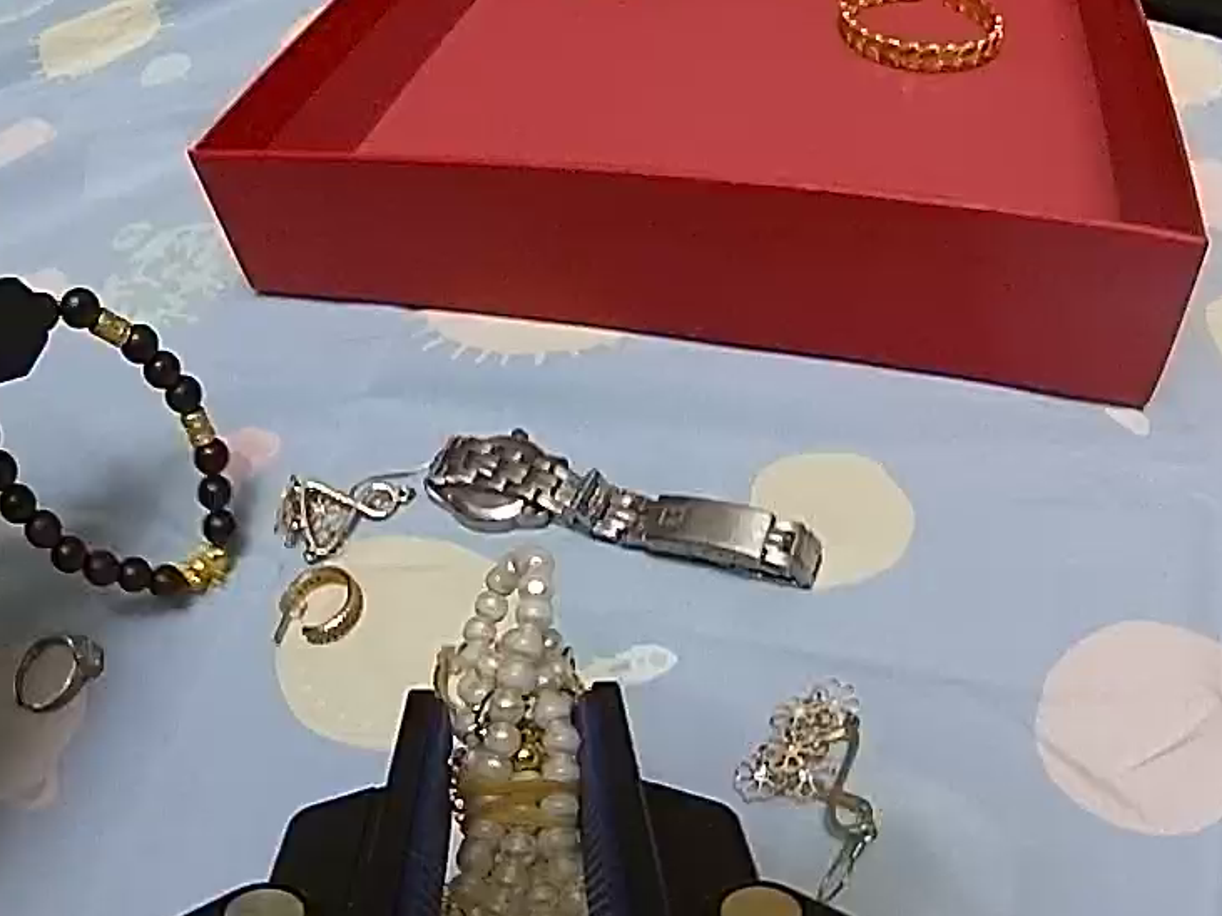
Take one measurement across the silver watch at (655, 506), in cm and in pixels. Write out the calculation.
Physical size ≈ 8.4 cm
Opposite edges: (431, 467), (814, 535)
Size in pixels = √((814 − 431)² + (535 − 467)²) = 389 px
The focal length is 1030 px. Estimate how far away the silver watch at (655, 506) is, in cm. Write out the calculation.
Distance from the camera = focal length × physical size / size in pixels = 1030 × 8.4 / 389 = 22.2 cm
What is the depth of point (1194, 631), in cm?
16.9
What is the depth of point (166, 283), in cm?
30.1
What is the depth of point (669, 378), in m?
0.236
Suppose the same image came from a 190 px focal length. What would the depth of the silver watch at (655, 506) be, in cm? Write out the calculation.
Distance from the camera = focal length × physical size / size in pixels = 190 × 8.4 / 389 = 4.1 cm
